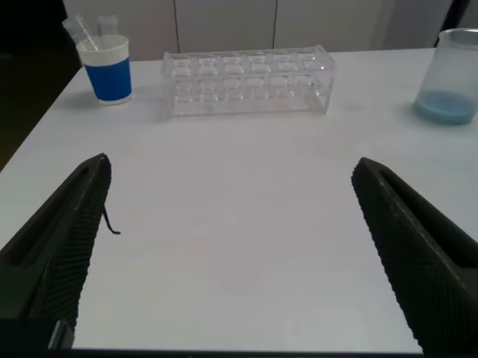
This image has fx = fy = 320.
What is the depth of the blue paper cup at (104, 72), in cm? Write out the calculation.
Actual size ~ 10.4 cm
Opposite edges: (102, 36), (106, 103)
Size in pixels = sqrt((106 - 102)**2 + (103 - 36)**2) = 67 px
Depth = focal length * actual size / size in pixels = 320 * 10.4 / 67 = 49.7 cm
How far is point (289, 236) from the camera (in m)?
0.307
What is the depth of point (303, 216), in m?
0.325
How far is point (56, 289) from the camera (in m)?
0.072
